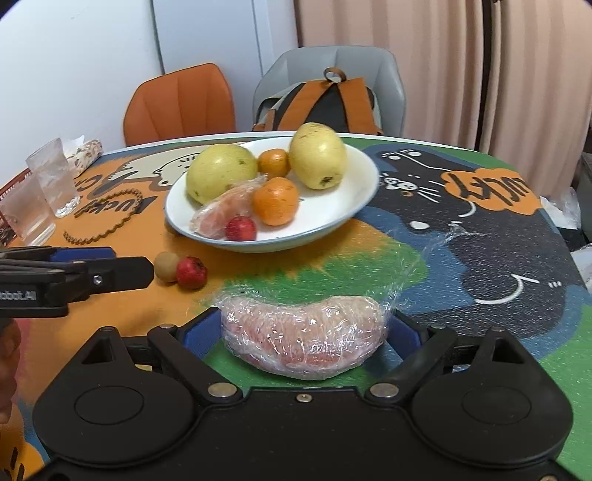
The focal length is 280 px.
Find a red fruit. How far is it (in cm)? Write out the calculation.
Pixel: (192, 273)
Edge pixels: (191, 256), (191, 289)
Span in the image = 289 - 256 = 33 px
True span: about 2.5 cm
Distance = focal length * true span / span in the image = 280 * 2.5 / 33 = 21.2 cm
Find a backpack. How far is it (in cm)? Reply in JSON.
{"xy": [346, 106], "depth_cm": 63.5}
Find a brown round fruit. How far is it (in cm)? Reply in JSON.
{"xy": [165, 262], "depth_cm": 20.4}
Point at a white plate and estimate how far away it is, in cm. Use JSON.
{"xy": [323, 211], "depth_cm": 25.9}
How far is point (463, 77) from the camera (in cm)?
103.7
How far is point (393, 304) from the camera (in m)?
0.18
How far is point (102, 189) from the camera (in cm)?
39.3
